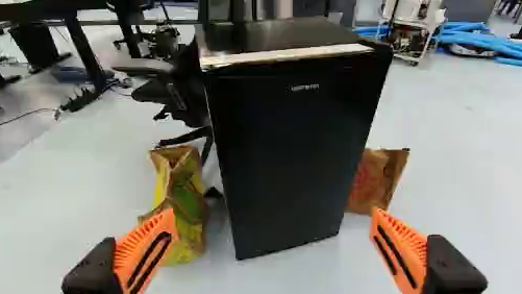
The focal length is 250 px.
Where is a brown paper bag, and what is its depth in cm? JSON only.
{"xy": [381, 166], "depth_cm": 112.9}
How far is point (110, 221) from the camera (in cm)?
119.4
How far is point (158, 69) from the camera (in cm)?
96.8
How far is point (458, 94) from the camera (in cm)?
217.7
